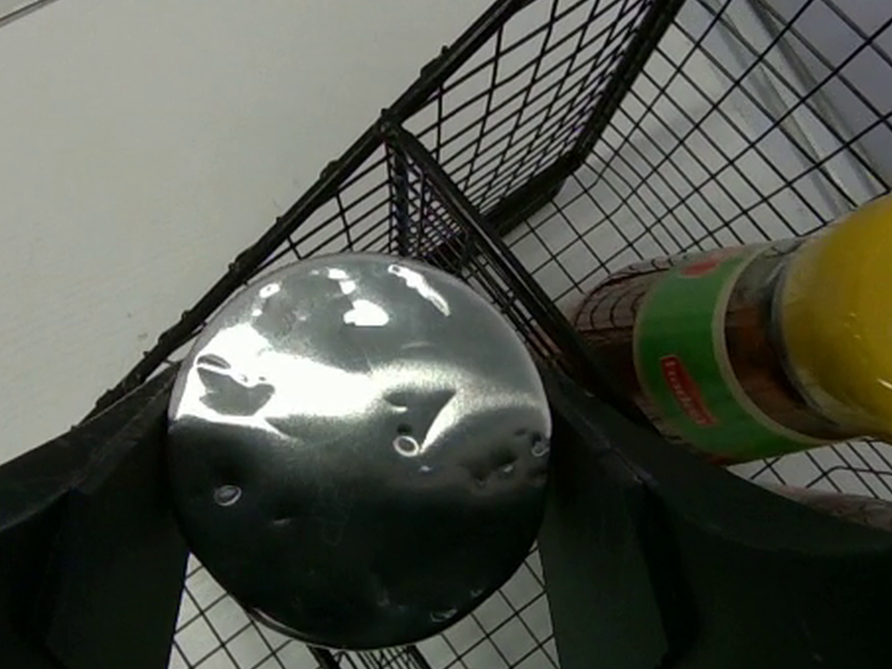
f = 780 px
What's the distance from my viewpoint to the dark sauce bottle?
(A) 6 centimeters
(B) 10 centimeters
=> B
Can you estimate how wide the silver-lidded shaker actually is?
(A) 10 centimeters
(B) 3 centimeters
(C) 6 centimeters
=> C
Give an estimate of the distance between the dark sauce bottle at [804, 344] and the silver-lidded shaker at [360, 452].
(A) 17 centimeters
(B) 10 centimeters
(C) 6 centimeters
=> C
